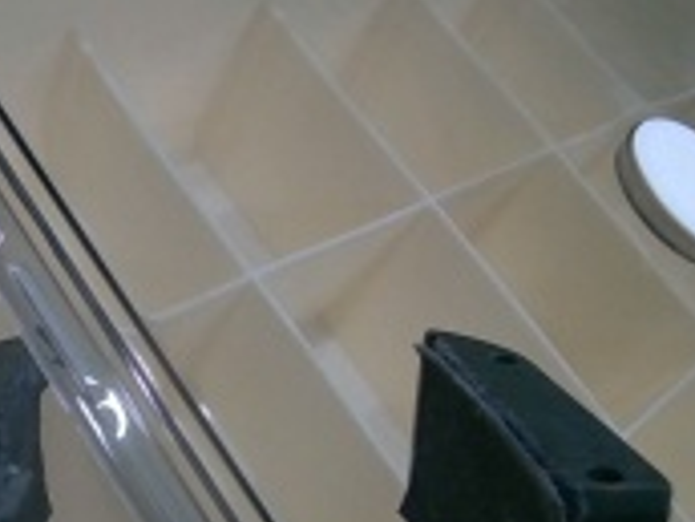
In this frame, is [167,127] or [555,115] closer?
[167,127]

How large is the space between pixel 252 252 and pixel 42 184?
0.416ft

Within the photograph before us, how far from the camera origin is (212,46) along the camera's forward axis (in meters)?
0.214

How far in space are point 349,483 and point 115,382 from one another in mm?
77

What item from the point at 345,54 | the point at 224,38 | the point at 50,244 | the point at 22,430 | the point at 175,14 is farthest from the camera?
the point at 345,54

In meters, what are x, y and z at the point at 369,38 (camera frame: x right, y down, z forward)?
(0.005, -0.063, 0.266)

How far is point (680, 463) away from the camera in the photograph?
234 mm

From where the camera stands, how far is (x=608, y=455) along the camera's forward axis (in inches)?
3.14

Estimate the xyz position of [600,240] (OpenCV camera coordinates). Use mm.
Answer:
(62, -4, 244)

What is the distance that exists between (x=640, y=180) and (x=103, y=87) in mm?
154

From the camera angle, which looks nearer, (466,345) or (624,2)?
(466,345)

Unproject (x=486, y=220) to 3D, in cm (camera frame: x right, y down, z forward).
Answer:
(3.6, -1.0, 25.8)

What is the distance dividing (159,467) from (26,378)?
18 mm

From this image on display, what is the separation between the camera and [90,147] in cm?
17.8

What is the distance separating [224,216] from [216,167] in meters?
0.014

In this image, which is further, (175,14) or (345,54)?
(345,54)

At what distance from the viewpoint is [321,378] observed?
0.519 ft

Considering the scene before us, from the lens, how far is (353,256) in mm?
198

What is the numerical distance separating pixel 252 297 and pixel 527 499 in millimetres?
90

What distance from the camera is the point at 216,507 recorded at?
3.66 inches

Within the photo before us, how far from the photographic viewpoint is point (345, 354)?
22.8cm

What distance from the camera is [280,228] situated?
22.9 cm

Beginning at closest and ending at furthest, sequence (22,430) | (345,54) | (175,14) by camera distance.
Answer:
1. (22,430)
2. (175,14)
3. (345,54)
